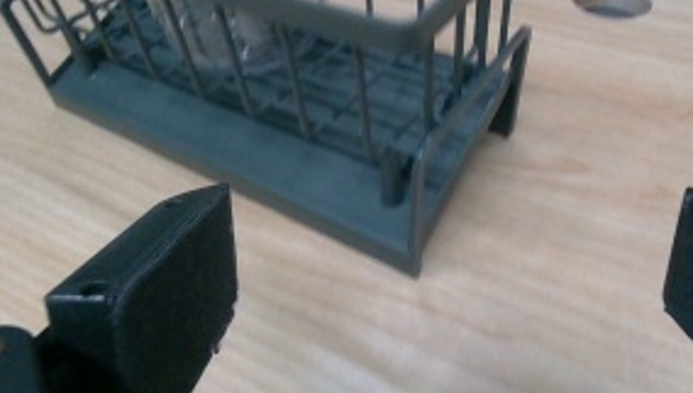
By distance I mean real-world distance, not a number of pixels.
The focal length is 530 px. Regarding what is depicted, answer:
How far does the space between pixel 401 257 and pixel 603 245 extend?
0.081 meters

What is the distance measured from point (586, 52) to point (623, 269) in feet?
0.502

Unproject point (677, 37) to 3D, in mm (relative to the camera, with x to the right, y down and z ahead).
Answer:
(194, -93, 292)

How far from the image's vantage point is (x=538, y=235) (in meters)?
0.207

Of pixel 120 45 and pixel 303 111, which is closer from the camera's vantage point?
pixel 303 111

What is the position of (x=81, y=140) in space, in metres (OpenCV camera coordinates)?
(-0.133, -0.029, 0.282)

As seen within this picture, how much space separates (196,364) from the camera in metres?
0.082

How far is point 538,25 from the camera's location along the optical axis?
1.035 feet

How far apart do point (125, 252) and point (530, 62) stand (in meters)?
0.267

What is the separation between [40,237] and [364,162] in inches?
5.58

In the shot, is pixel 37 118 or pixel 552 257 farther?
pixel 37 118

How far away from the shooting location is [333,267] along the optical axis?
209mm

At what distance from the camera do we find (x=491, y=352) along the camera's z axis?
0.578 feet

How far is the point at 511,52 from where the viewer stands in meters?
0.204

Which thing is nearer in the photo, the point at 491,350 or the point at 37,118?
the point at 491,350

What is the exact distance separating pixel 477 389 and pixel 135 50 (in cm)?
24.3

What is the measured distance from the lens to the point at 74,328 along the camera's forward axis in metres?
0.065

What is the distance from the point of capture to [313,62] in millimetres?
261

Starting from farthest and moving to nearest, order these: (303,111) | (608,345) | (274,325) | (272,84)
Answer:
(272,84)
(303,111)
(274,325)
(608,345)

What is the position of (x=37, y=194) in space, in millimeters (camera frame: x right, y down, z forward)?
(-141, -1, 257)

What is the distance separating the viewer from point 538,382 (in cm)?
16.7

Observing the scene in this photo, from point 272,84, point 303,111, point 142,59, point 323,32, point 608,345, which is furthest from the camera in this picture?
point 142,59

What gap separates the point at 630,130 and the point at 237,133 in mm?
185
